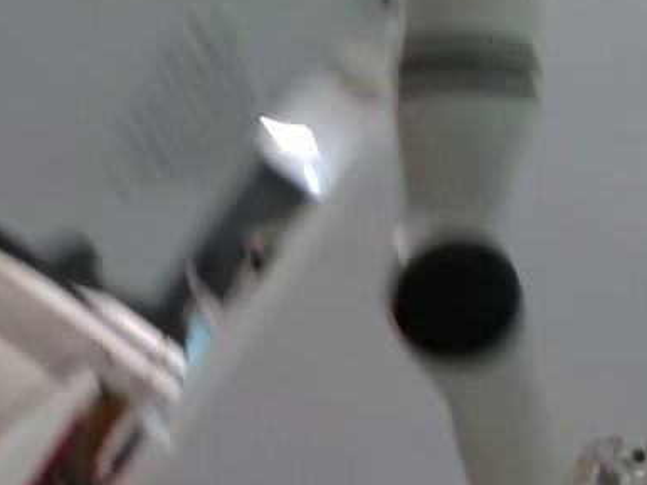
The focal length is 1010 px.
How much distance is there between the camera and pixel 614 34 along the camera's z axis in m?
0.749

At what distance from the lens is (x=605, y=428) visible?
2.368 feet

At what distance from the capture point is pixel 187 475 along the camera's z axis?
758 mm

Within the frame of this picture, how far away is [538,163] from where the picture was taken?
2.436 ft

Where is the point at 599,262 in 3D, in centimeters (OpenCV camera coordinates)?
(20.1, 1.5, 75.0)

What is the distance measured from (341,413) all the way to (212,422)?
99 millimetres

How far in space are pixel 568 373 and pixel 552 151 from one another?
162mm

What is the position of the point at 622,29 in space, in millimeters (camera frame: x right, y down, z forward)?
(214, -153, 749)

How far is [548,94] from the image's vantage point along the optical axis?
0.743 m

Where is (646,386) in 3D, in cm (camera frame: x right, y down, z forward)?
(23.4, 10.5, 74.5)

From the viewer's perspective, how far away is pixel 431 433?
2.513ft

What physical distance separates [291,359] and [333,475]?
93 mm

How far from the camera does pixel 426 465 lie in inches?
30.17

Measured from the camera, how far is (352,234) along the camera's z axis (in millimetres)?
778

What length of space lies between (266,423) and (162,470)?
0.289ft

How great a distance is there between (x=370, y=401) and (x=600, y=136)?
259 mm

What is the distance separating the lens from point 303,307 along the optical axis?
0.766m

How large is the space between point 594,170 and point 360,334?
20.9 centimetres
